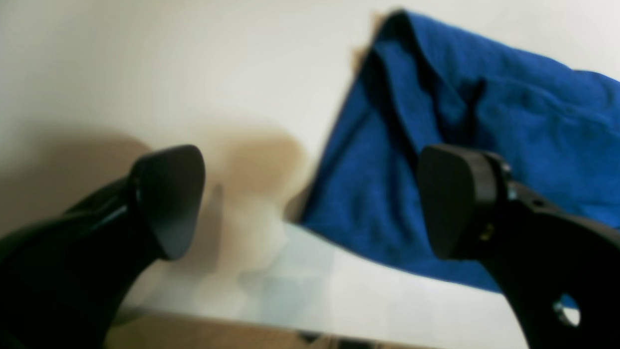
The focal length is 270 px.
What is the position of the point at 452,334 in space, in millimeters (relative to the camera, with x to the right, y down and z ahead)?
(94, 106, 174)

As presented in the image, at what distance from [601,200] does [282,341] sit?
23.1cm

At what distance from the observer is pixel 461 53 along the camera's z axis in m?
0.167

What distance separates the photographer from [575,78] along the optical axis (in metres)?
0.180

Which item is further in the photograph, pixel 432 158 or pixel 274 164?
pixel 274 164

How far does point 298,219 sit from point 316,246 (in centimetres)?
1.9

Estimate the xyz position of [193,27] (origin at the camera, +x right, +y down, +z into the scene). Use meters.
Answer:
(-0.065, -0.083, 0.154)

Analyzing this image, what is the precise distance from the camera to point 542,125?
17.2 cm

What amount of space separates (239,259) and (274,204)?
35 mm

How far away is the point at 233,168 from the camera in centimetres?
15.1

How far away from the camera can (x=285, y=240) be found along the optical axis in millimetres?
153

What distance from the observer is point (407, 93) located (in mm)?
165

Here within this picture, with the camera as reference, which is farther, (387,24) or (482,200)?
(387,24)

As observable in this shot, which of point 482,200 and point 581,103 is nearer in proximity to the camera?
point 482,200

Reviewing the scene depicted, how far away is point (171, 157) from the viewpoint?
0.080 m

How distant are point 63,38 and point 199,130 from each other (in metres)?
0.085

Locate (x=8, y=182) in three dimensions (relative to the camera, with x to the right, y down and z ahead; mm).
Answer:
(-148, 4, 133)

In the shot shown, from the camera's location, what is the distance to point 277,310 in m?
0.150

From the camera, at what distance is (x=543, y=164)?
6.81 inches

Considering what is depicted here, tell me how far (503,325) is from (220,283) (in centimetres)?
19.2

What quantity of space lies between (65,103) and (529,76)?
27.4 cm
